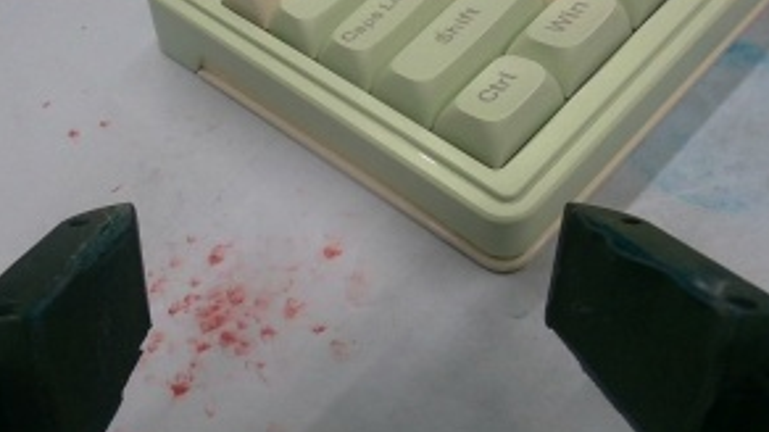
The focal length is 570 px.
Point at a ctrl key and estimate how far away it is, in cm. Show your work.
Pixel: (509, 98)
Endpoints: (463, 149), (540, 66)
Size in the image = sqrt((540 - 463)^2 + (149 - 66)^2) = 113 px
True size ≈ 2.3 cm
Distance from the camera = focal length * true size / size in the image = 570 * 2.3 / 113 = 11.6 cm
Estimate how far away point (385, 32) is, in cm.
13.2
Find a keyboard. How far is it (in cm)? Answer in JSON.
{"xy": [472, 77], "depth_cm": 12.5}
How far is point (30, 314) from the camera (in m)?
0.070
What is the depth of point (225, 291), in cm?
14.9
